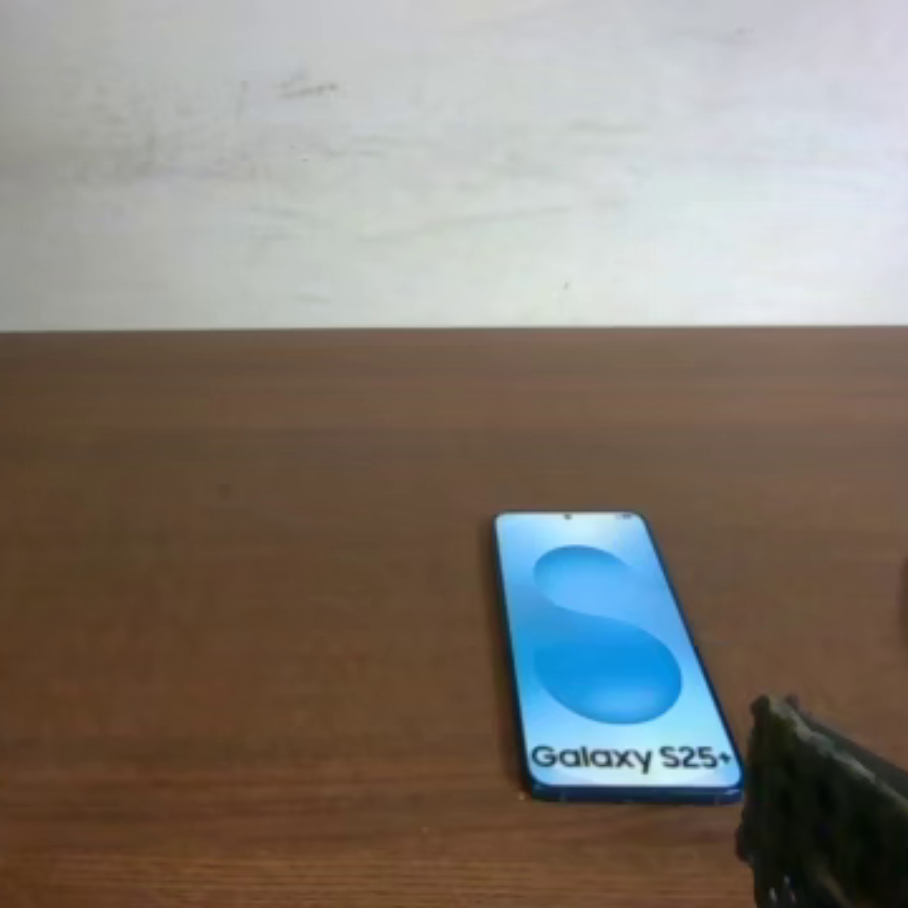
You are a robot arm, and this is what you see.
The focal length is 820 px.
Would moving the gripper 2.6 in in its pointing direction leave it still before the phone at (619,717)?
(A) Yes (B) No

A

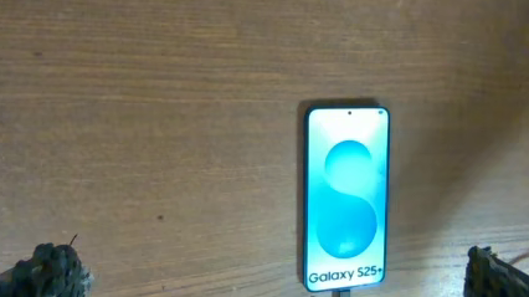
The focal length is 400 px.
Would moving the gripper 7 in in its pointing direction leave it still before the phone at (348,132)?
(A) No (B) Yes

B

